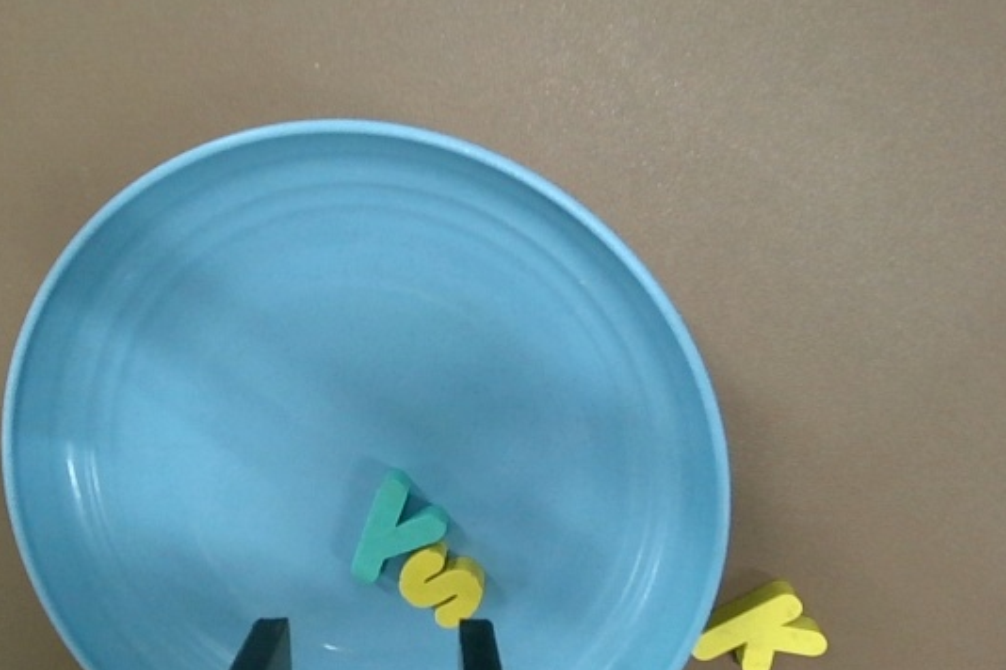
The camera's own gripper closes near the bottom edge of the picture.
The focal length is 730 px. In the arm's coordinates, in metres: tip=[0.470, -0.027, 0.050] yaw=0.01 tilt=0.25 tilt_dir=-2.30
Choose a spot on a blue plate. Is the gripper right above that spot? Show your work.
Blue plate: pixel (311, 309)
Spot straight below the gripper: (408, 557)
Offset right in the picture ≈ -0.028 m
Offset up in the picture ≈ 0.070 m
Picture right, in the arm's axes = (cos(yaw), sin(yaw)) = (cos(0.01), sin(0.01)) = (1.000, 0.010)
Picture up, in the arm's axes = (-sin(yaw), cos(yaw)) = (-0.010, 1.000)
Move = offset right × picture right + offset up × picture up = -0.028 × (1.000, 0.010) + 0.070 × (-0.010, 1.000) = (-0.029, 0.070) m
Goal = tip + move = (0.470, -0.027) + (-0.029, 0.070) = (0.441, 0.043) m
Length of the move = √((-0.029)² + 0.070²) = 0.076 m
Lined up (within 0.02 m)? 0.076 ≥ 0.02, so no
